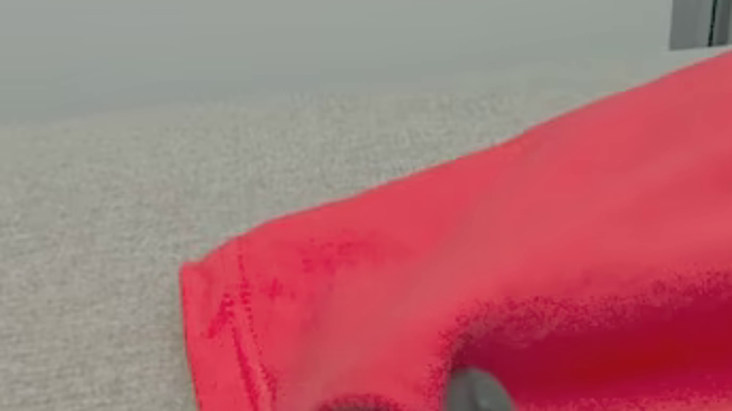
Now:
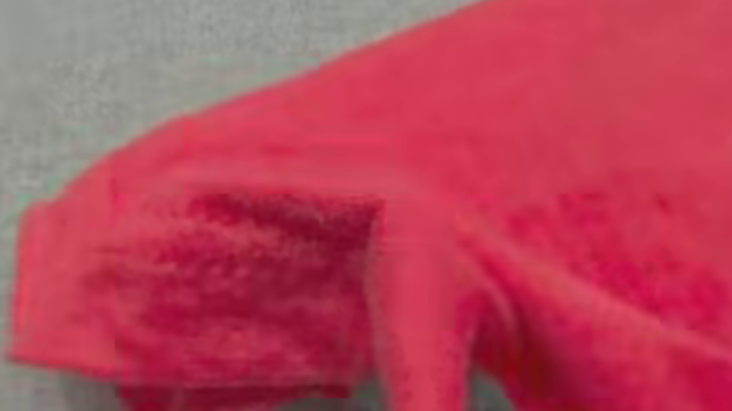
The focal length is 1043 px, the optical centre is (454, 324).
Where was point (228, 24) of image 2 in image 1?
[303, 168]
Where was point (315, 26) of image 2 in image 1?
[362, 172]
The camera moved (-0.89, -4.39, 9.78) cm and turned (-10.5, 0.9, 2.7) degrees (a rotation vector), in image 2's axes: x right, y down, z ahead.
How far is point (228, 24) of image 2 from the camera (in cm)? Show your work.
Match in image 1: (303, 168)
Lens distortion: small
Corrected for the turn = (303, 168) rotated by (10.5, -0.9, -2.7) degrees = (267, -28)
Parallax in y = -28 - 24 = -52 px
Pixels from centre = -28 - 324 = -352 px
Depth = (focal length * move down - pixels from centre * move ahead) / parallax = (1043 * (-4.39) - (-352) * 9.78) / (-52) = (-4578.77 - (-3442.56)) / (-52) = -1136.21 / (-52) = 21.9 cm
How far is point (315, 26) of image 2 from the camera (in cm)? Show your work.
Match in image 1: (362, 172)
Lens distortion: small
Corrected for the turn = (362, 172) rotated by (10.5, -0.9, -2.7) degrees = (329, -26)
Parallax in y = -26 - 26 = -52 px
Pixels from centre = -26 - 324 = -350 px
Depth = (focal length * move down - pixels from centre * move ahead) / parallax = (1043 * (-4.39) - (-350) * 9.78) / (-52) = (-4578.77 - (-3423)) / (-52) = -1155.77 / (-52) = 22.2 cm
